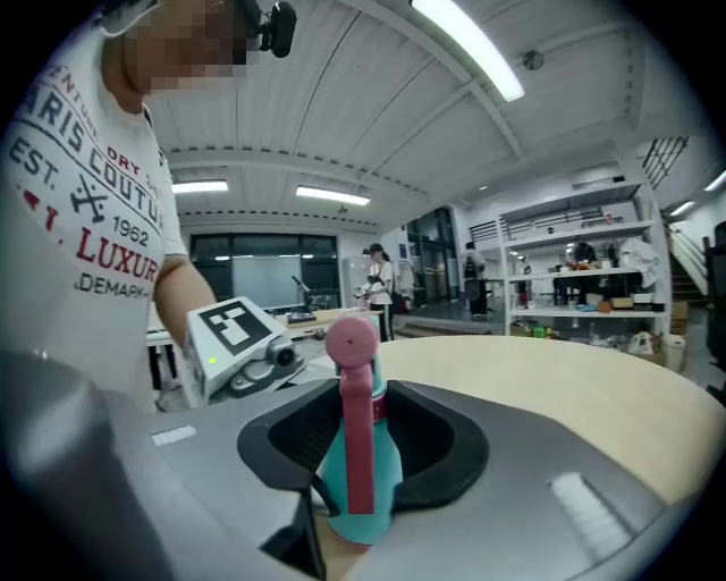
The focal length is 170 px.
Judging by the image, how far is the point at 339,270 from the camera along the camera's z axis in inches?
172.30

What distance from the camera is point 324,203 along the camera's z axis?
3.254 meters

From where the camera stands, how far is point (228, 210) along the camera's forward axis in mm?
2767

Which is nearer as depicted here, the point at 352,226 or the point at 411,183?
the point at 411,183

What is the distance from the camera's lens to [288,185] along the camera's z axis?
2486 millimetres

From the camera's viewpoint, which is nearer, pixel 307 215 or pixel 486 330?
pixel 486 330

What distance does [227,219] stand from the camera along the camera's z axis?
114.83 inches

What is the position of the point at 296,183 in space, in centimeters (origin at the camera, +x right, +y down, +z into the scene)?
(-111.5, -188.7, 245.8)

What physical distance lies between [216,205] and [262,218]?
3.337 ft

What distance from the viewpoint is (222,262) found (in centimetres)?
317.4

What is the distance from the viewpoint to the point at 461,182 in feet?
8.140

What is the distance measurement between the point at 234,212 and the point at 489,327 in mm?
5406

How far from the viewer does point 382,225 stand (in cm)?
447.2

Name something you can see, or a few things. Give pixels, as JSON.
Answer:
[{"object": "pink trigger", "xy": [359, 420]}]

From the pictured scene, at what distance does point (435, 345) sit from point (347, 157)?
259.6 cm

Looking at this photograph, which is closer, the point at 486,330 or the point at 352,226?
the point at 486,330

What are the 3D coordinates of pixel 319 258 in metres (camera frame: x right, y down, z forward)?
(-1.141, -0.982, 4.305)

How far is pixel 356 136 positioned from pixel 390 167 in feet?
2.612
